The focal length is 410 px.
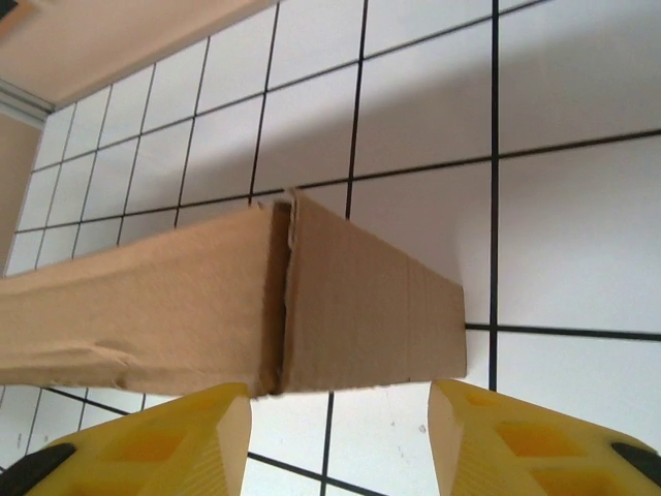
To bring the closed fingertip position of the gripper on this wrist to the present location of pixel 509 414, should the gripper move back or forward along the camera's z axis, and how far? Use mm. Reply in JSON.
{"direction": "back", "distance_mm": 22}

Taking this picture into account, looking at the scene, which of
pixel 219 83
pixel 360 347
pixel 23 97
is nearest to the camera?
pixel 360 347

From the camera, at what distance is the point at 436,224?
253mm

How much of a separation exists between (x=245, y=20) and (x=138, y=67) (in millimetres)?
193

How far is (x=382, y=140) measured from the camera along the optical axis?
28.9cm

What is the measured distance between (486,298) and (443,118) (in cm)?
12.1

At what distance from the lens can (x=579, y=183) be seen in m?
0.214

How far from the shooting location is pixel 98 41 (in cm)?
53.4

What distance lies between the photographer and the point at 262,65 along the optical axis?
38.3 cm

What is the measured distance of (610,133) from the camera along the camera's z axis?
21.1 centimetres

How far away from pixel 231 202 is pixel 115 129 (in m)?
0.271

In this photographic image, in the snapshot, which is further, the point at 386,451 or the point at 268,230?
the point at 386,451

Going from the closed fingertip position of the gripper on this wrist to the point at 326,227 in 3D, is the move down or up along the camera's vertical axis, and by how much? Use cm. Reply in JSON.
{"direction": "up", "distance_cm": 4.1}

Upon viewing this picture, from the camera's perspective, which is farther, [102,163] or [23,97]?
[23,97]

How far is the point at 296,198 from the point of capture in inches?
4.25

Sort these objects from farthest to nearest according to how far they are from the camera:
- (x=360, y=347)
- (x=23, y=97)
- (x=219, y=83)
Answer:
(x=23, y=97) > (x=219, y=83) > (x=360, y=347)

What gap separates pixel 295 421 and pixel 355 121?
219mm

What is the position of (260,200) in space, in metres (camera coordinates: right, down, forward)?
(-0.058, -0.043, 0.343)

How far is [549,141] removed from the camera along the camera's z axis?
227mm

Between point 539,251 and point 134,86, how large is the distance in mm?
518

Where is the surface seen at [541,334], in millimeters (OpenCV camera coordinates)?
(109, 42, 208)

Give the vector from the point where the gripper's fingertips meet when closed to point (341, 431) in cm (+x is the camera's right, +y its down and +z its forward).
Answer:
(0.5, 7.8, 16.3)

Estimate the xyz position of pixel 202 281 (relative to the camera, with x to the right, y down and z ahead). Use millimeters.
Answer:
(-36, 8, 116)

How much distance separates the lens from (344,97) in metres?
0.319

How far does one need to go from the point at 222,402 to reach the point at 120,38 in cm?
59.7

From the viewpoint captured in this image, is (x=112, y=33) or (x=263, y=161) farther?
(x=112, y=33)

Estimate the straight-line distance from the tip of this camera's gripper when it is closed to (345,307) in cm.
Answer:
3.5
